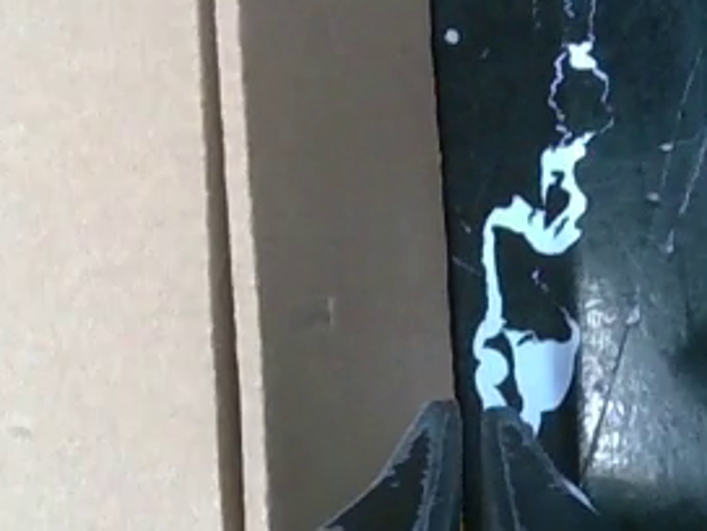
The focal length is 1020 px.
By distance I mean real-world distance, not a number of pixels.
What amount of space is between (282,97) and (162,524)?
0.070 metres

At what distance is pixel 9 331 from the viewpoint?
0.602 feet

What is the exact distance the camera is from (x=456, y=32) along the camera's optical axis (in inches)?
8.00

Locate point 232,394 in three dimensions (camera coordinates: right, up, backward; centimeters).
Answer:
(-1.8, -2.0, -15.7)

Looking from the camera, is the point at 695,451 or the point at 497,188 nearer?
the point at 695,451

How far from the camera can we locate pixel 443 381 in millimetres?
201

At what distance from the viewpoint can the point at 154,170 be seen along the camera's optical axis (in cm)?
16.2

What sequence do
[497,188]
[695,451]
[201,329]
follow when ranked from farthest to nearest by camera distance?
[497,188] > [695,451] > [201,329]

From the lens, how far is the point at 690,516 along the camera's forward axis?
17.8 cm

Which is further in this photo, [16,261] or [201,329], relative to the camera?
[16,261]

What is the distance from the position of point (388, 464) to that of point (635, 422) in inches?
3.24

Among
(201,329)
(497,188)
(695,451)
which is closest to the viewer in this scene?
(201,329)

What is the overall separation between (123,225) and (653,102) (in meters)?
0.094

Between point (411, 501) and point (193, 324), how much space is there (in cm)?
6.0

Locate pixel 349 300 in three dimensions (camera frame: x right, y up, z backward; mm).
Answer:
(0, -6, -174)

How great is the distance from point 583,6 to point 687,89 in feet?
0.085

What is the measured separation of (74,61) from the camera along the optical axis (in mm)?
173

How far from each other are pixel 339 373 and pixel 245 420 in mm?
21

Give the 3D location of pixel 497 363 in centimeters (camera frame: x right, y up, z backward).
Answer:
(2.9, -1.9, -20.0)

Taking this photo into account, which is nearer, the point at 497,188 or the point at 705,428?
the point at 705,428

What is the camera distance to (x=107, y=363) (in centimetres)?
17.0

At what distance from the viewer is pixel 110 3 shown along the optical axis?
0.551ft

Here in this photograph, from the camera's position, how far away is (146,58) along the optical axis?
6.42 inches
